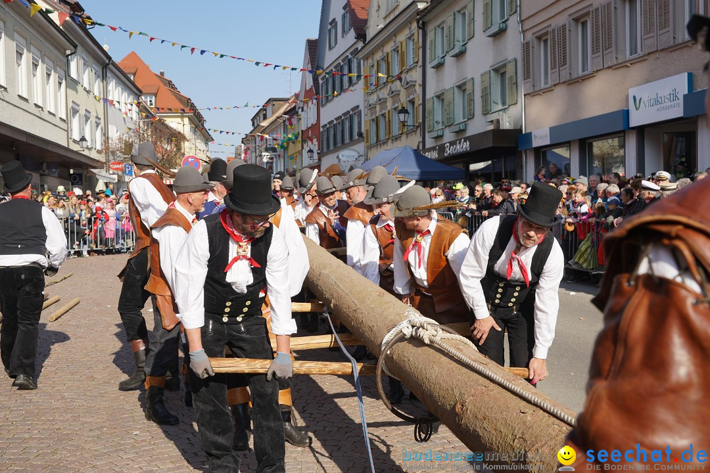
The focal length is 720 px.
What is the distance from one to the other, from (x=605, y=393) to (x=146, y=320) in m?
9.39

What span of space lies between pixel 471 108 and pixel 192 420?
20.1 meters

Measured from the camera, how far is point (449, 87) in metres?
26.2

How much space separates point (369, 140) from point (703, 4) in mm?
25480

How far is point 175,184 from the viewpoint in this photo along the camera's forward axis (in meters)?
5.69

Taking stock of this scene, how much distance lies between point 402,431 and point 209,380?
1.67m

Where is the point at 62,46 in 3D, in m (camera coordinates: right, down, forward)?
(-12.55, -8.17, 30.97)

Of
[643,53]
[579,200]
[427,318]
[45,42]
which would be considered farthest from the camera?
[45,42]

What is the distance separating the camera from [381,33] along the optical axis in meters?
33.8

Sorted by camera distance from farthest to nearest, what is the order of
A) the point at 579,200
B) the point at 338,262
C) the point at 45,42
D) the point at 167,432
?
the point at 45,42 > the point at 579,200 > the point at 338,262 > the point at 167,432

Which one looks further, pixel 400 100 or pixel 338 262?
pixel 400 100

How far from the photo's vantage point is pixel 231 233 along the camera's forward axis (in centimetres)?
414

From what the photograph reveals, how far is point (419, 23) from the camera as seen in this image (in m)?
28.8

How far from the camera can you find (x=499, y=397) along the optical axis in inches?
105

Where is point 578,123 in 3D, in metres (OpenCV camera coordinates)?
(5.43, -2.75, 17.56)

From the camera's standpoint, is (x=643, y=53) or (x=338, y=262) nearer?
(x=338, y=262)

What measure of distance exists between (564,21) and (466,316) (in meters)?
15.1

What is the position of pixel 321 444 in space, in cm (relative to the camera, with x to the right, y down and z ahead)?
(-24, 145, 504)

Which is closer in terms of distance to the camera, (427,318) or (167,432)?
(427,318)

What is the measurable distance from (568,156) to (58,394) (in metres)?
15.0

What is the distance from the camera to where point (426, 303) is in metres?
5.69

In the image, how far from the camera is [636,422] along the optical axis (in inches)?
51.1

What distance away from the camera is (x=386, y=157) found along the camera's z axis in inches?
817
